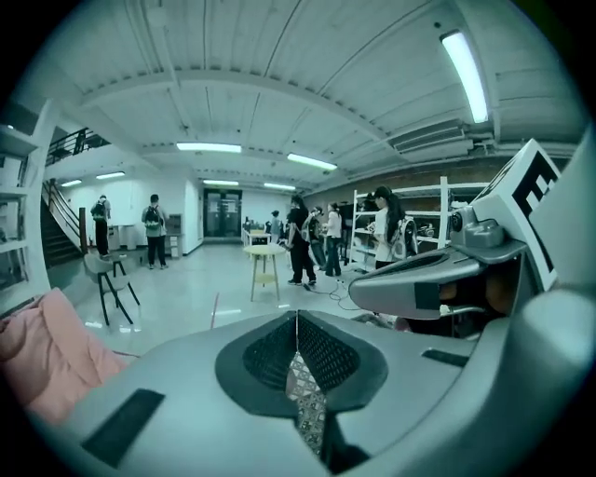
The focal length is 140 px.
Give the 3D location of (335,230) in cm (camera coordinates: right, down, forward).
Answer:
(81.8, -19.2, 284.2)

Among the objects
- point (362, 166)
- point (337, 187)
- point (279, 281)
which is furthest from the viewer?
point (337, 187)

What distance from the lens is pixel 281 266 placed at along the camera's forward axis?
3.470 metres

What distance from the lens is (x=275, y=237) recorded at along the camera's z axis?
15.422 feet

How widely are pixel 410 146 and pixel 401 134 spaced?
31.4 cm

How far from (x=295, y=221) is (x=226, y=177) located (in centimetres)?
404.7

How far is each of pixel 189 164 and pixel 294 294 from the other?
4.773m

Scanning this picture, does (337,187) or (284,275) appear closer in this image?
(284,275)

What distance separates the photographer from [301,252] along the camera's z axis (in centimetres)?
227.6

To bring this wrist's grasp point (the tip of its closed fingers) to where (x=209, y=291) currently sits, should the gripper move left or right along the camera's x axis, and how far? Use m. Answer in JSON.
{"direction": "left", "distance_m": 1.399}

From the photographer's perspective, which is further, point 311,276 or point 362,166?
point 362,166

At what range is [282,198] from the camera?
17.931ft

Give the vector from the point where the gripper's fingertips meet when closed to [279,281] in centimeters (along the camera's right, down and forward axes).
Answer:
(-31.2, 73.3, 245.2)

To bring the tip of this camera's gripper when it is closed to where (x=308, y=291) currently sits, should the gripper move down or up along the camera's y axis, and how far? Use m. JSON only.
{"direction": "down", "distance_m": 0.803}

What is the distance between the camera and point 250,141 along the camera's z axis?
8.733 ft

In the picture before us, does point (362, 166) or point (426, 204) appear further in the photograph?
point (362, 166)

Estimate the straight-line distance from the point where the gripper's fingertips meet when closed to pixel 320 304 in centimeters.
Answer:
198.2

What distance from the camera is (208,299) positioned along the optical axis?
1.738 meters

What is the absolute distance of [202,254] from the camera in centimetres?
397.3

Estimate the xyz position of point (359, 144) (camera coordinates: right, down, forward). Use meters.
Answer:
(1.382, -2.062, 2.559)

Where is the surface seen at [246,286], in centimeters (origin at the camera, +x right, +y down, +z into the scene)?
(-85.5, 80.3, 228.2)

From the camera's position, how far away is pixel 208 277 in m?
2.465

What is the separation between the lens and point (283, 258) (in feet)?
13.948

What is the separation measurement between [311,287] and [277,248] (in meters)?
1.017

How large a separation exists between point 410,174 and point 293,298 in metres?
3.458

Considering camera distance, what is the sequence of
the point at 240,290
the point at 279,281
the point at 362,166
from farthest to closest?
the point at 362,166
the point at 279,281
the point at 240,290

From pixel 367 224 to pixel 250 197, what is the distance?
4242mm
